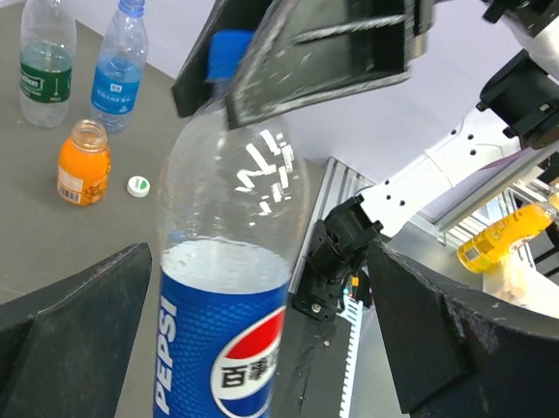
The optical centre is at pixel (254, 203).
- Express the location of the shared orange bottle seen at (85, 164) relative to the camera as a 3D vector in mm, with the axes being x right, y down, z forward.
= (-208, -48, 463)
